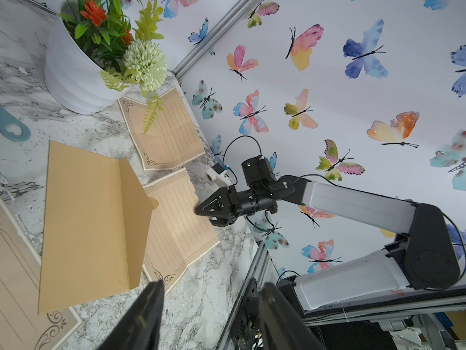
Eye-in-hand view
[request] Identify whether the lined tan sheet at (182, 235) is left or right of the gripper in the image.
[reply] Left.
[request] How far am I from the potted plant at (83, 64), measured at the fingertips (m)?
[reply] Approximately 0.319 meters.
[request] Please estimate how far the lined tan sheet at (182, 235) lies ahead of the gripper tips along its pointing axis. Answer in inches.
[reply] 10.2 inches more.
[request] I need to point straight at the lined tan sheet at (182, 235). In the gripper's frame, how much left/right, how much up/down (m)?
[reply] You'd move 0.057 meters to the left and 0.200 meters down.
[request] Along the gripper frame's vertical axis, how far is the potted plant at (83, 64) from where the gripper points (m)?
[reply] The gripper's vertical error to the potted plant at (83, 64), expressed in its own frame, is 0.097 meters up.
